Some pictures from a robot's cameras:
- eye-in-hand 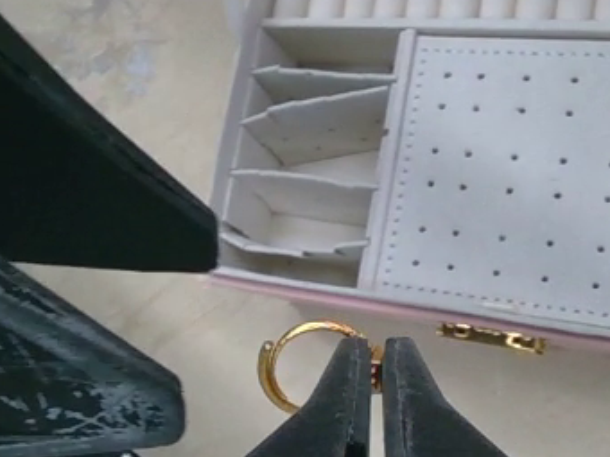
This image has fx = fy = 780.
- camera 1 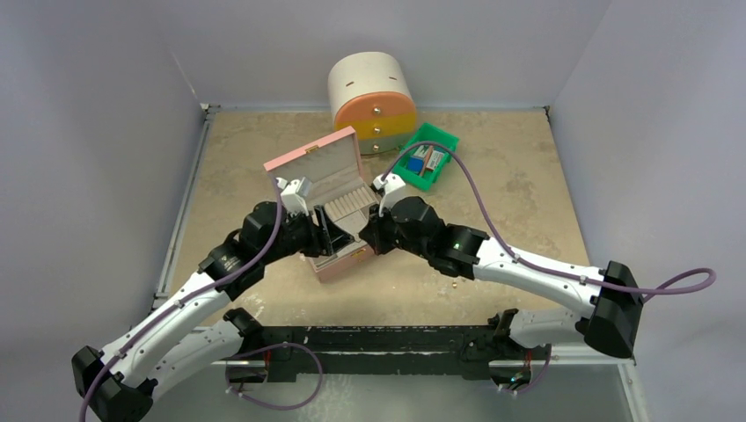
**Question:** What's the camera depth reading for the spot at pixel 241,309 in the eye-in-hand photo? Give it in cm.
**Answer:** 38.0 centimetres

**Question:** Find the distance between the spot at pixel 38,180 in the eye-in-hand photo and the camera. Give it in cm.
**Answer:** 16.4 centimetres

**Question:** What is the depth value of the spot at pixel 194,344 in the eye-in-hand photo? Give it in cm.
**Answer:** 38.8 centimetres

